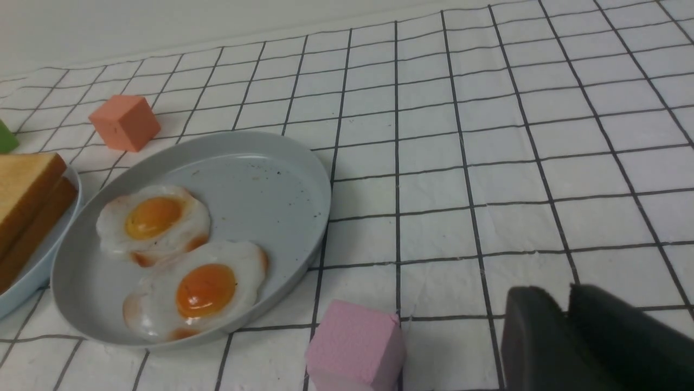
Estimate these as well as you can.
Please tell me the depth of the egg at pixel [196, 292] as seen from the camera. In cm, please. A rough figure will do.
About 29 centimetres.
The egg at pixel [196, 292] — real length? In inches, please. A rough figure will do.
About 4 inches.
